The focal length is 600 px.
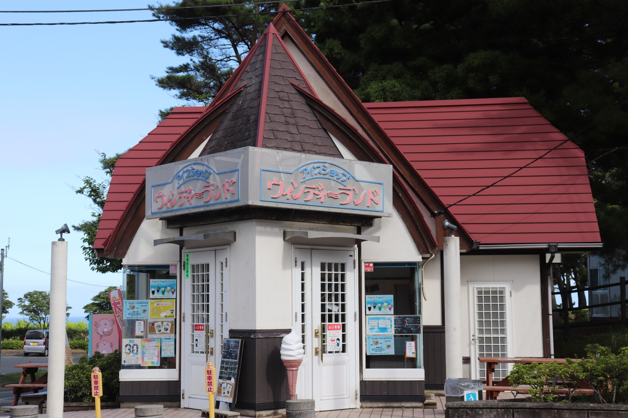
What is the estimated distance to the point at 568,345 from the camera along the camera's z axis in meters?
15.4

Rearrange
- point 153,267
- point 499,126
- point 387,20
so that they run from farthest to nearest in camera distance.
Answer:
point 387,20, point 499,126, point 153,267

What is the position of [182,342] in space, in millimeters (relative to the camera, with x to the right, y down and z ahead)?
(-2409, 2456, 11078)

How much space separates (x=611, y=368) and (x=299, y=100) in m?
6.72

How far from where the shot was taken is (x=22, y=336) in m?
45.8

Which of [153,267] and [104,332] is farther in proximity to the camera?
[104,332]

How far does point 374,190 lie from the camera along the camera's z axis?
10883mm

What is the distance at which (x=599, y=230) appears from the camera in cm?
1349

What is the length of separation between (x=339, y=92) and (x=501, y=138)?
14.8ft

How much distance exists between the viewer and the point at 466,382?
30.3 feet

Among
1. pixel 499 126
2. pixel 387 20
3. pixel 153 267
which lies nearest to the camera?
pixel 153 267

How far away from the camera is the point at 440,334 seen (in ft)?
40.0

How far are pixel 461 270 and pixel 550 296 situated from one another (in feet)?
6.32

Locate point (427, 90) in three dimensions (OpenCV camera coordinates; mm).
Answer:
(3990, -4168, 21281)

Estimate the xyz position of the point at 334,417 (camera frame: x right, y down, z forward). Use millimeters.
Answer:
(339, 3418, 9891)

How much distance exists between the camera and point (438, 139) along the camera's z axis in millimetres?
14852

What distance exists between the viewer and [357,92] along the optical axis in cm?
2180

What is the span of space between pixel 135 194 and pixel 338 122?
4154 millimetres

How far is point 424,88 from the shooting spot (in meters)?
21.3

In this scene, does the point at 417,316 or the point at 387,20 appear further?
the point at 387,20

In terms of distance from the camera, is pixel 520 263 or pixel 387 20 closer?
pixel 520 263

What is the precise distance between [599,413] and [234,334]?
5533 millimetres

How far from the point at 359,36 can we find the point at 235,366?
16211 mm
